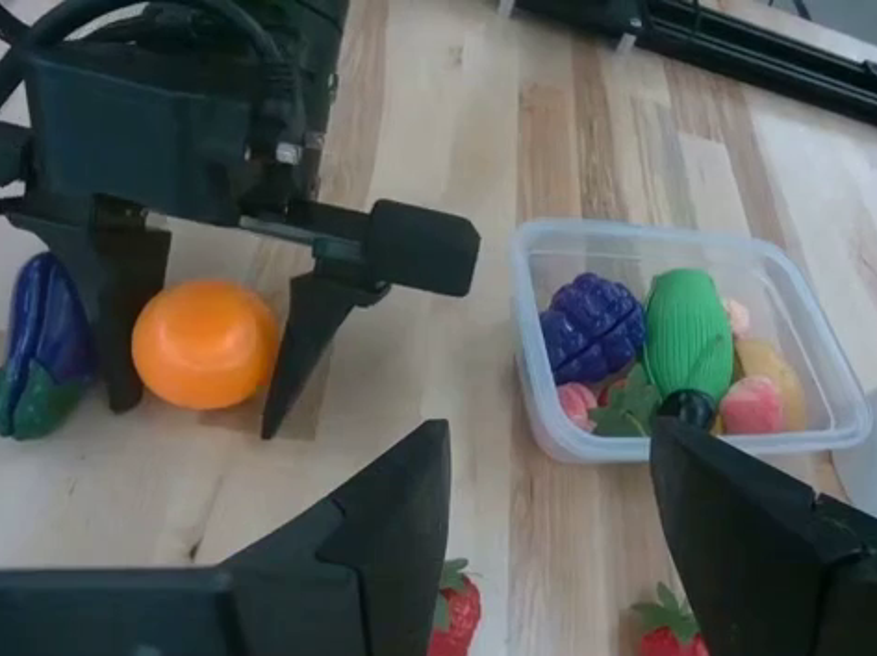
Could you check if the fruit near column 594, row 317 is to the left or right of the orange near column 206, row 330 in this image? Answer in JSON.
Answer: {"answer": "right"}
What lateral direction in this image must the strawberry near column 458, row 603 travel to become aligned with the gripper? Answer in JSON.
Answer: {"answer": "right"}
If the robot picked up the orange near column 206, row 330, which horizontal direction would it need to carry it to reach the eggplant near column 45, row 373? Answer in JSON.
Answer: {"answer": "left"}
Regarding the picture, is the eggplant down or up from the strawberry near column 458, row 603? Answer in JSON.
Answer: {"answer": "up"}
